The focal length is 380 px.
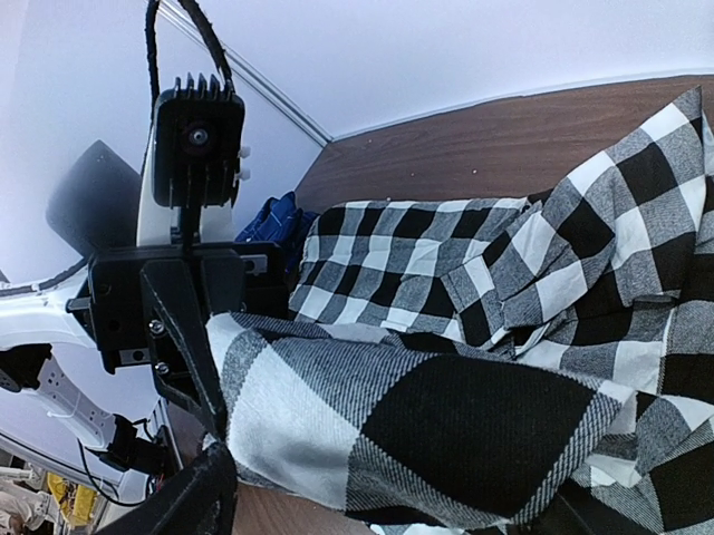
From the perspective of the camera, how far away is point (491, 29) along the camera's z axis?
1.309ft

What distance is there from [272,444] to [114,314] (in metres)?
0.122

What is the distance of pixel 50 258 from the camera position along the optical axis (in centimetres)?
59.1

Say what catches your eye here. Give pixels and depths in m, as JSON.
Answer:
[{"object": "cloth", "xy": [446, 424], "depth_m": 0.066}]

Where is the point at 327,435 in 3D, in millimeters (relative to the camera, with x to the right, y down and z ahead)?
(-7, 35, 73)

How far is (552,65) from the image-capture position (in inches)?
15.43

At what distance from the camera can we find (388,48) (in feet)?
1.730

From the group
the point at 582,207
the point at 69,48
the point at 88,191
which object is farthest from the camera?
the point at 69,48

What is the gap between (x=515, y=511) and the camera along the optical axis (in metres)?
0.061

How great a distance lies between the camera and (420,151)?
0.533 metres

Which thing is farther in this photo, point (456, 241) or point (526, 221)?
point (456, 241)

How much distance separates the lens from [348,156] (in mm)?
708

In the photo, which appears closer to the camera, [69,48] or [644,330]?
[644,330]

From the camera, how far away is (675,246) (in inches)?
7.46

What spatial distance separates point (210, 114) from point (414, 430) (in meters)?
0.129

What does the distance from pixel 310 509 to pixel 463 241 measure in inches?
11.68

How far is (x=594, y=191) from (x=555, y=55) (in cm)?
26.0

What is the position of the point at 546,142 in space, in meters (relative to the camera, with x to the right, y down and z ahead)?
(0.197, -0.132, 0.359)
